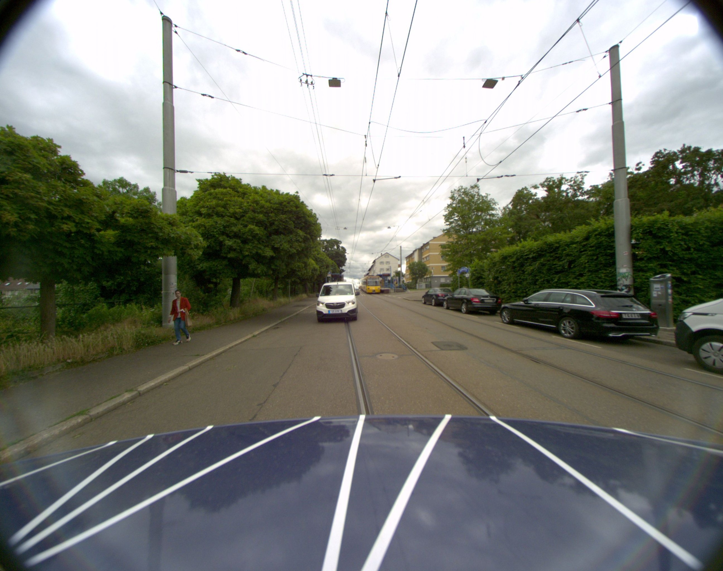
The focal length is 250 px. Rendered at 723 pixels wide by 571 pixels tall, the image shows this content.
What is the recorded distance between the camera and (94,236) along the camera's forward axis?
4.33 meters

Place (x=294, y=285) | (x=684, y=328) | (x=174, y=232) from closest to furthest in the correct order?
(x=684, y=328) → (x=174, y=232) → (x=294, y=285)

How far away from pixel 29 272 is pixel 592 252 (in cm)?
1655

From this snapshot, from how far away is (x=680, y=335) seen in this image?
478 cm

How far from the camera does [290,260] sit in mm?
13164

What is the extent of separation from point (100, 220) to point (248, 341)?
15.8 ft

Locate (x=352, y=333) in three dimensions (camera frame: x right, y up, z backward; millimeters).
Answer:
(-354, -1598, -8954)

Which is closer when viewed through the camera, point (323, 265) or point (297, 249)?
point (297, 249)

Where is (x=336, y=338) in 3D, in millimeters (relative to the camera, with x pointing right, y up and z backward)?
(-853, -1619, -8179)

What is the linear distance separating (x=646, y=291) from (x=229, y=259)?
15.6 meters

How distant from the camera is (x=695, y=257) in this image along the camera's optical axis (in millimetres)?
8695

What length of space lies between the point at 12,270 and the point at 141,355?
304cm

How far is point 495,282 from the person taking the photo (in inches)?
704

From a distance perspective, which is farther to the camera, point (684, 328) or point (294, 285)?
point (294, 285)

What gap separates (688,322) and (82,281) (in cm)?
1195

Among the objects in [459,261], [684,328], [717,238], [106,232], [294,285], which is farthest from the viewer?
[294,285]

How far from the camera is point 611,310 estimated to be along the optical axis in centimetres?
647

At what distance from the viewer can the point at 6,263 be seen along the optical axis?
4.21 meters

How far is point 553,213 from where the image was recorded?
33.0 m

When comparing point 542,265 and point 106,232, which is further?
point 542,265

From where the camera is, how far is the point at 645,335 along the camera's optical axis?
20.9ft

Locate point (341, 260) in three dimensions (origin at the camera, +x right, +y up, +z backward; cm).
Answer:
(-633, 833, -7552)

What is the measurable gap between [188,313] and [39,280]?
2990 mm
